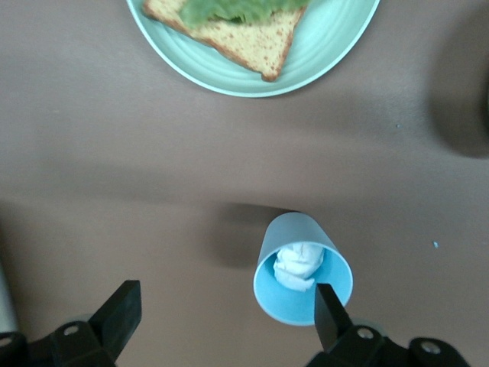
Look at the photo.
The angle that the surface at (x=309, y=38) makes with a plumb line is 78 degrees.
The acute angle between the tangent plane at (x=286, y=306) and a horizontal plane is 78 degrees.
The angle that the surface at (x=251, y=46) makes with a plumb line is 89 degrees.
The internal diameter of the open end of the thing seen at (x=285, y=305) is 7.4 centimeters.
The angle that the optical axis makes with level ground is 72 degrees.
